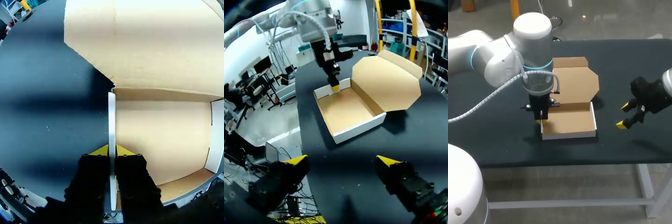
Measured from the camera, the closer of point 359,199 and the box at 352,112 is point 359,199.
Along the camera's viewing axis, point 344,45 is 118cm out.
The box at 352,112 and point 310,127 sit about 13cm from each other.
